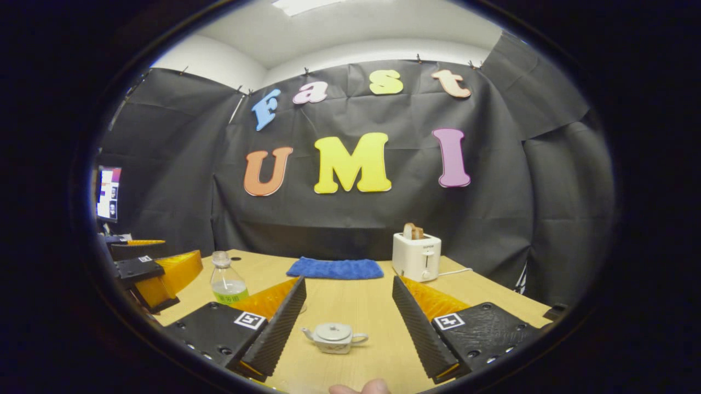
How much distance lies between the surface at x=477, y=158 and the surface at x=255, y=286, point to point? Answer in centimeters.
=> roughly 103.7 cm
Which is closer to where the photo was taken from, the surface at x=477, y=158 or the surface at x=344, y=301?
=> The surface at x=344, y=301 is nearer the lens.
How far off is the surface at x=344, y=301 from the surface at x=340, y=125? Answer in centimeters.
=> They're about 85.6 cm apart.
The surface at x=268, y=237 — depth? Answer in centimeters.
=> The depth is 79.1 cm.
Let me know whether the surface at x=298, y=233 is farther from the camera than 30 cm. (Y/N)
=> Y
